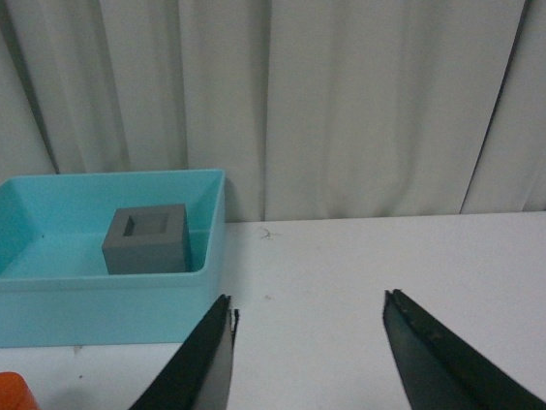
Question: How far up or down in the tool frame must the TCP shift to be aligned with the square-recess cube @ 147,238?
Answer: down 17.5 centimetres

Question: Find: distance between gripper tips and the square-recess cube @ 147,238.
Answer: approx. 36.6 centimetres

